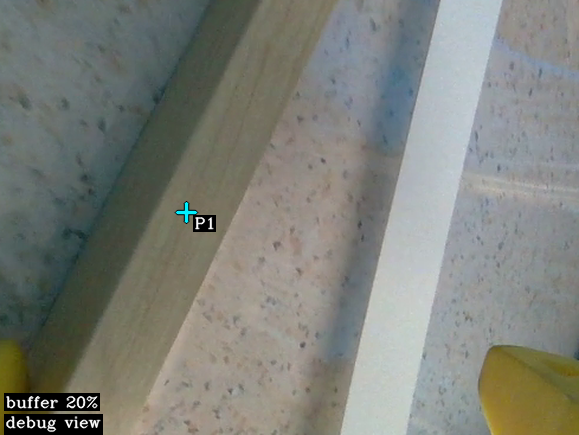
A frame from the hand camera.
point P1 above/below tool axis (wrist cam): 0.9 in up
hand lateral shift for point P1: 0.6 in to the left
